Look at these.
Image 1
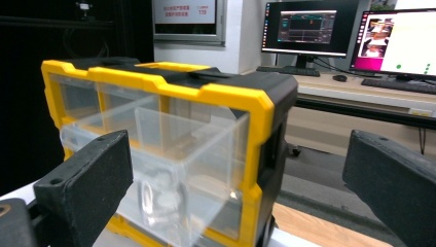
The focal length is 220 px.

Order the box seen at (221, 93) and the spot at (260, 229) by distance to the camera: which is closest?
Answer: the box seen at (221, 93)
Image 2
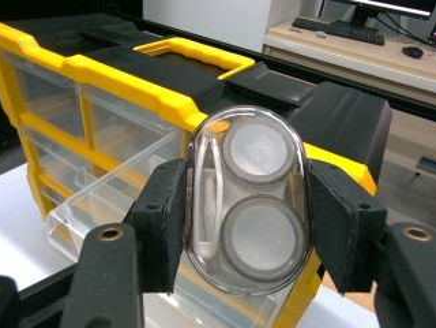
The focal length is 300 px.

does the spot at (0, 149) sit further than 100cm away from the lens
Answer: yes
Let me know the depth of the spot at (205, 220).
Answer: approximately 10cm
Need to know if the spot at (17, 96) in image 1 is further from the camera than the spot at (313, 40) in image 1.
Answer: no
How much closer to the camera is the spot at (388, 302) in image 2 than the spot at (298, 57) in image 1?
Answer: 161cm
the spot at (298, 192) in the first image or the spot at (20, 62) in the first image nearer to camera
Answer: the spot at (20, 62) in the first image
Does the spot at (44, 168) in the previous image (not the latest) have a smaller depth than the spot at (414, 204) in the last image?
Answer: yes
